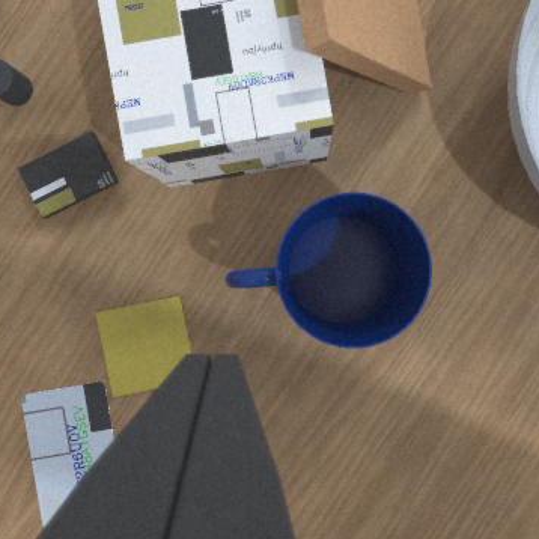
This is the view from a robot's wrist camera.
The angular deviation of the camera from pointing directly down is 4 deg.
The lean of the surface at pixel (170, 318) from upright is 90 deg.
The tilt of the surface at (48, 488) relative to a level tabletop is 0 deg.
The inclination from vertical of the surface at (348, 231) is 90 deg.
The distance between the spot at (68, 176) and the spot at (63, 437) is 16.5 cm.
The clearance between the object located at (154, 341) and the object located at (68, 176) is 6.8 cm.
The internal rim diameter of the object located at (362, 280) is 7.3 cm.
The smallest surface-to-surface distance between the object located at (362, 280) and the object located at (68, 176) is 10.0 cm.
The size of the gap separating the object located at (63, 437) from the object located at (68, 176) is 10.8 cm.
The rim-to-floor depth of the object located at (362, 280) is 8.4 cm.
